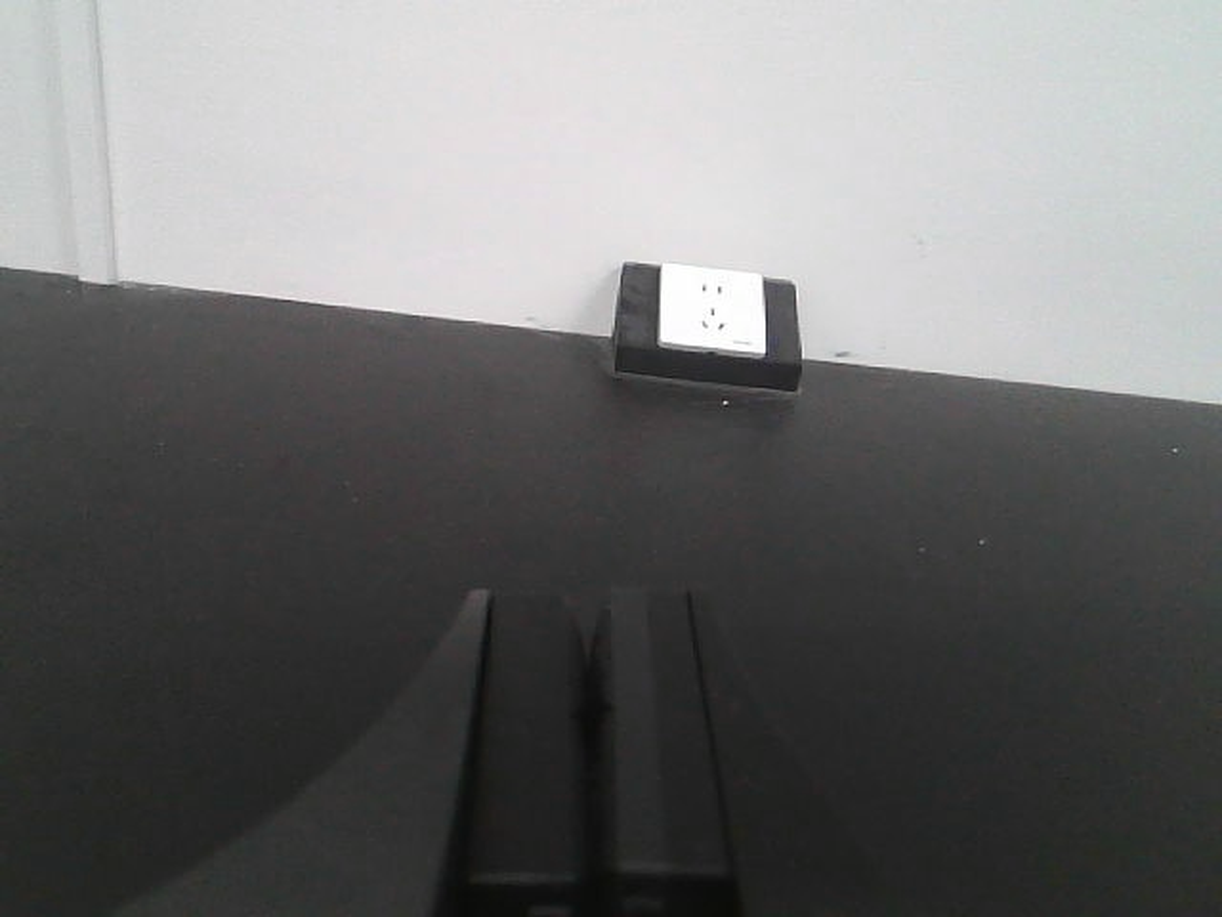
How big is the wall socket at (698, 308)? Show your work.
True size ≈ 8.5 cm
Endpoints: (659, 305), (764, 315)
Size in the image = √((764 - 659)² + (315 - 305)²) = 105 px
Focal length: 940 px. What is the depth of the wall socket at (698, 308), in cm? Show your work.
Depth = focal length × true size / size in the image = 940 × 8.5 / 105 = 76.1 cm
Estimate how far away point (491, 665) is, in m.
0.101
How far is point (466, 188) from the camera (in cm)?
76.7
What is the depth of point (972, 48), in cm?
72.6
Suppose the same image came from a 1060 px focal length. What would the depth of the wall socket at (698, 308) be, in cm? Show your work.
Depth = focal length × true size / size in the image = 1060 × 8.5 / 105 = 85.8 cm
